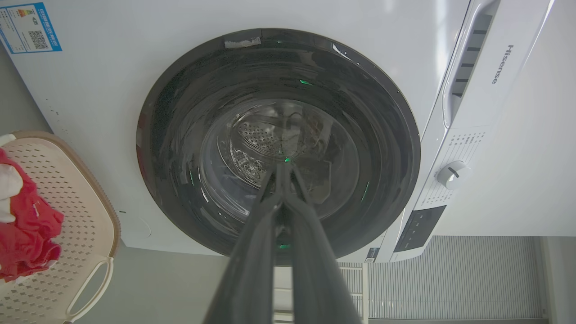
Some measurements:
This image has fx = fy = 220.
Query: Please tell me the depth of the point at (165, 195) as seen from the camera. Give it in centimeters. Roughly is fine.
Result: 44
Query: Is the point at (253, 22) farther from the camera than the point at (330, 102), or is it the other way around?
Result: point at (330, 102)
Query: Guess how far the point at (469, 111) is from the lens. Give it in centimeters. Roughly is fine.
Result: 36
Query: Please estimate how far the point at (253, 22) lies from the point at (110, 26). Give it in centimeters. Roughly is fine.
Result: 22
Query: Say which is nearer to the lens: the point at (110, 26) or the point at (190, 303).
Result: point at (110, 26)
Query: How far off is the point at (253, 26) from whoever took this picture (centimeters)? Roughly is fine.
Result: 30
